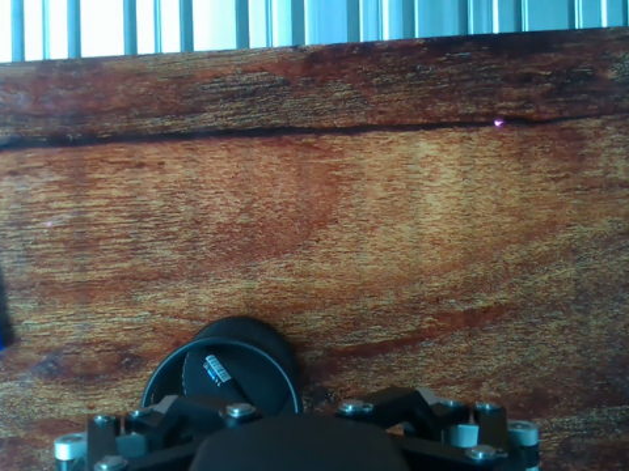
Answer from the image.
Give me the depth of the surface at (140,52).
42.1 centimetres
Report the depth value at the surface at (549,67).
42.6 centimetres
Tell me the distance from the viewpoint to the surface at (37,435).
42.0 centimetres
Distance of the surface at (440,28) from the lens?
42.6 centimetres
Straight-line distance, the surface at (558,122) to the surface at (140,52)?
30.3 centimetres
